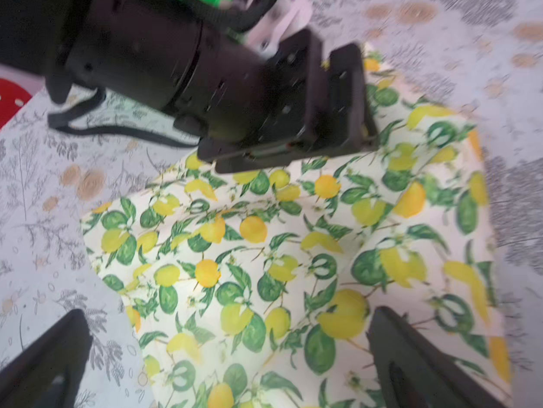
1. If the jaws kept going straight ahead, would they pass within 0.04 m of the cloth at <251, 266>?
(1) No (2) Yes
(1)
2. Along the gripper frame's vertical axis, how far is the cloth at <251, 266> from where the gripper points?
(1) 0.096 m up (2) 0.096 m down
(2)
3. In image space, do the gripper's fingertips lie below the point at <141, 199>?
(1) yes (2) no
(1)
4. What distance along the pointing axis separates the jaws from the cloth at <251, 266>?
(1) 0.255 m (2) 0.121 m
(2)
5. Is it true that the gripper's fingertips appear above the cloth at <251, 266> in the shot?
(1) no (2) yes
(1)
